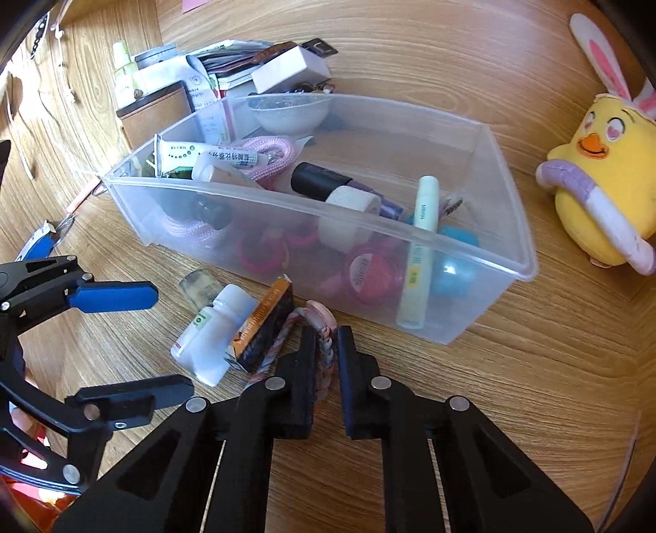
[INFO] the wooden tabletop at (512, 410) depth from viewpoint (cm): 9.4
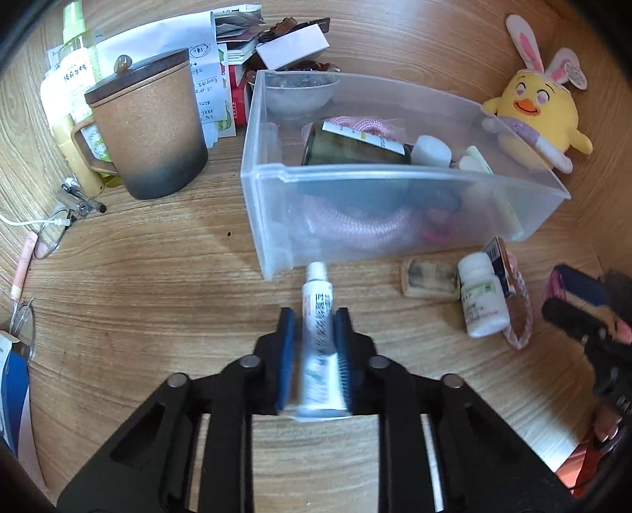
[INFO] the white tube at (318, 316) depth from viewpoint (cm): 11.7
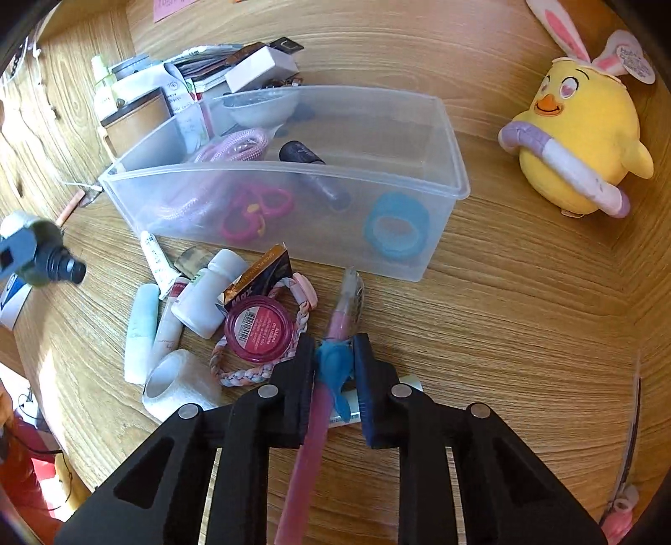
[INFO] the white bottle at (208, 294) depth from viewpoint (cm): 12.8
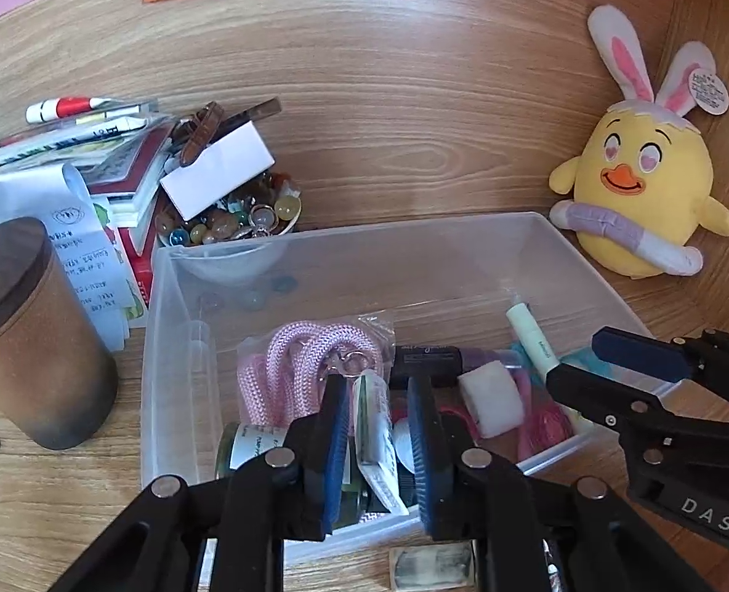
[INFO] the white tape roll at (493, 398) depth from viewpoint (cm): 18.8
